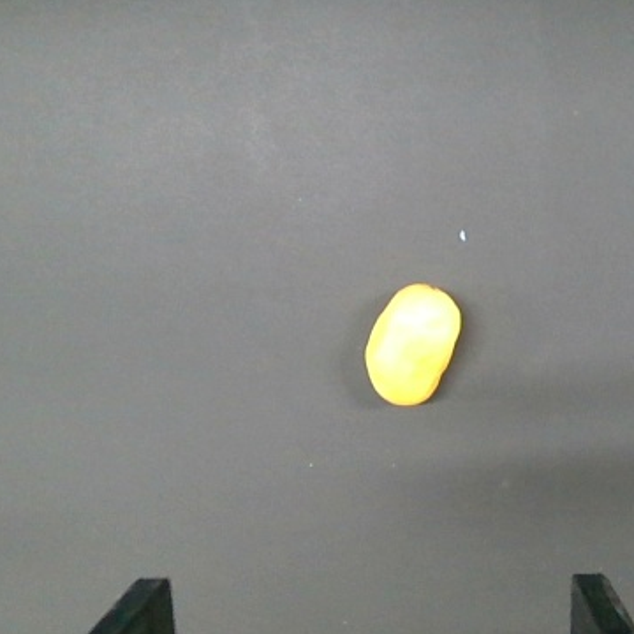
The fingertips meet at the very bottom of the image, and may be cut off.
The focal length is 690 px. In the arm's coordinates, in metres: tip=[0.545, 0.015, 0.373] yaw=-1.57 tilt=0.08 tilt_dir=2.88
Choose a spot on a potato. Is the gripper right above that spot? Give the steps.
Potato: at (414, 337)
Where the gripper would land: (413, 372)
Offset right in the image ~ 0.002 m
Offset up in the image ~ 0.026 m
Image right, in the arm's axes = (cos(yaw), sin(yaw)) = (cos(-1.57), sin(-1.57)) = (0.001, -1.000)
Image up, in the arm's axes = (-sin(yaw), cos(yaw)) = (1.000, 0.001)
Move = offset right * image right + offset up * image up = 0.002 * (0.001, -1.000) + 0.026 * (1.000, 0.001) = (0.026, -0.002) m
Target = tip + move = (0.545, 0.015) + (0.026, -0.002) = (0.571, 0.013) m
Length of the move = sqrt(0.026**2 + (-0.002)**2) = 0.026 m
Lined up (within 0.02 m)? 0.026 >= 0.02, so no
